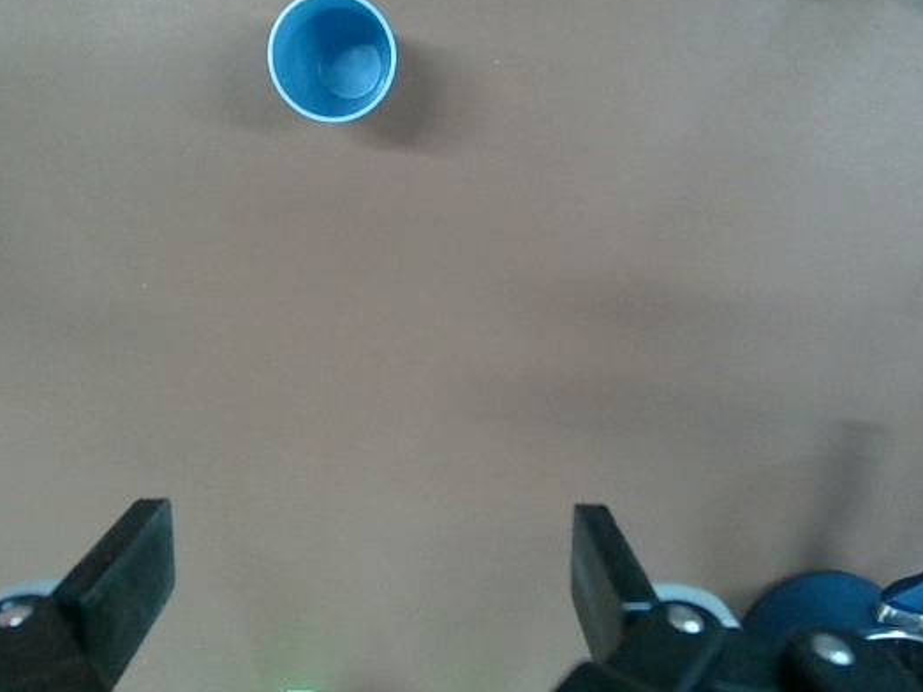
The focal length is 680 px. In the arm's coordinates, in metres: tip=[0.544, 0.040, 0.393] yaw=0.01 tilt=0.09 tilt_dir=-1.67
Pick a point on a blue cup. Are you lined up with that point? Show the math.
Blue cup: at (332, 50)
Spot straight below the gripper: (409, 244)
Gap right in the picture ≈ -0.055 m
Gap up in the picture ≈ 0.151 m
Picture right, in the arm's axes = (cos(yaw), sin(yaw)) = (cos(0.01), sin(0.01)) = (1.000, 0.010)
Picture up, in the arm's axes = (-sin(yaw), cos(yaw)) = (-0.010, 1.000)
Move = gap right × picture right + gap up × picture up = -0.055 × (1.000, 0.010) + 0.151 × (-0.010, 1.000) = (-0.057, 0.150) m
Goal = tip + move = (0.544, 0.040) + (-0.057, 0.150) = (0.487, 0.190) m
Distance to move = √((-0.057)² + 0.150²) = 0.160 m
Lined up (within 0.02 m)? 0.160 ≥ 0.02, so no
